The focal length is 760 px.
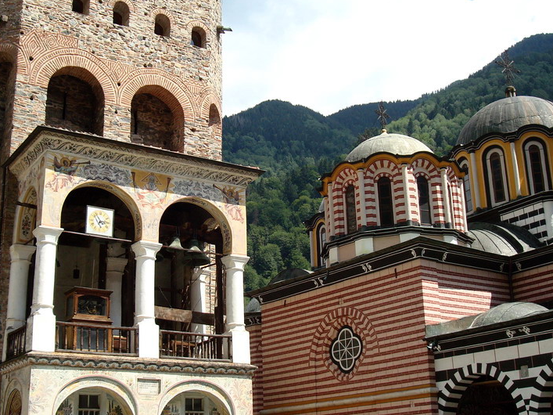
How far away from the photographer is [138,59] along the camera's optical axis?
60.1 feet

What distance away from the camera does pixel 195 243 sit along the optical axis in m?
16.8

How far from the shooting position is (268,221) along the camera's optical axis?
200ft

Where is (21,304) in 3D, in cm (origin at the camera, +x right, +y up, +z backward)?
(-522, -199, -1550)

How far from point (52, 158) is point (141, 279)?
2938 mm

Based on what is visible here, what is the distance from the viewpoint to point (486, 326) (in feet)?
49.2

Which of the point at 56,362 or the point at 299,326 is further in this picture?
the point at 299,326

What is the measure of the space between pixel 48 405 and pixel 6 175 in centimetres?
542

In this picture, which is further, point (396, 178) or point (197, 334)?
point (396, 178)

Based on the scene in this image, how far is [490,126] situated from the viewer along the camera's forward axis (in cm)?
2432

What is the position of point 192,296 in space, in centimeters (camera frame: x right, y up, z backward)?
(-193, -202, -1737)

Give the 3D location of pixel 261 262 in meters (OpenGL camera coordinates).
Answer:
(-1.09, -4.04, -55.89)

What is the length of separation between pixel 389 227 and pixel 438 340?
4.37 meters

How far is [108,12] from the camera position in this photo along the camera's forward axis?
59.8 ft

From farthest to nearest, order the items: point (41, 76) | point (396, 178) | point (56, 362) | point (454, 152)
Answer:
point (454, 152) > point (396, 178) > point (41, 76) > point (56, 362)

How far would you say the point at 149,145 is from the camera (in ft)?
62.3

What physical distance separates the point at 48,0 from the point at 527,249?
44.9 feet

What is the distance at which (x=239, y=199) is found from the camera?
17.0 m

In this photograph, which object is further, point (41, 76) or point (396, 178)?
point (396, 178)

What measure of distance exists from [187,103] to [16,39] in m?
4.22

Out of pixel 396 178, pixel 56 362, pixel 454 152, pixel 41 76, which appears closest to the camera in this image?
pixel 56 362

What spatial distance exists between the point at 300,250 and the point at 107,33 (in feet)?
129

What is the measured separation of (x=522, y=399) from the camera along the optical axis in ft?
46.4
